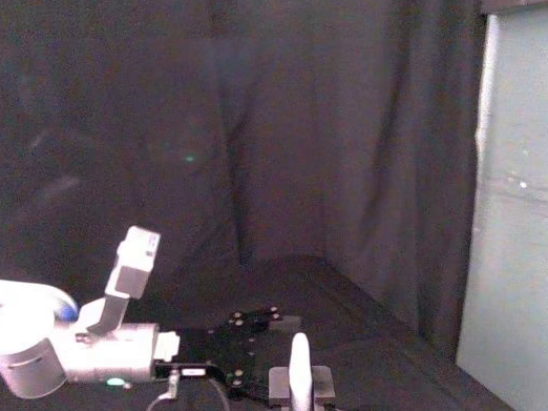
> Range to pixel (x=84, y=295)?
~0.816 meters
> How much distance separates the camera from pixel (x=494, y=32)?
~0.771 meters
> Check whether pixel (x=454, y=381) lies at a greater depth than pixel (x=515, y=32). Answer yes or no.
no
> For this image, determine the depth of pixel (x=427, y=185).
~0.863 meters
